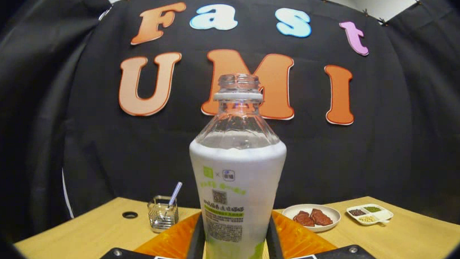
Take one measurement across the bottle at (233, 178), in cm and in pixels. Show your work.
Actual span ≈ 5.1 cm
Edges: (193, 170), (277, 187)
Apparent span = √((277 - 193)² + (187 - 170)²) = 86 px
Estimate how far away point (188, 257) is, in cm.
7.7
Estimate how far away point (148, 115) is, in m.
0.64
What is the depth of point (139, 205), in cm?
56.5
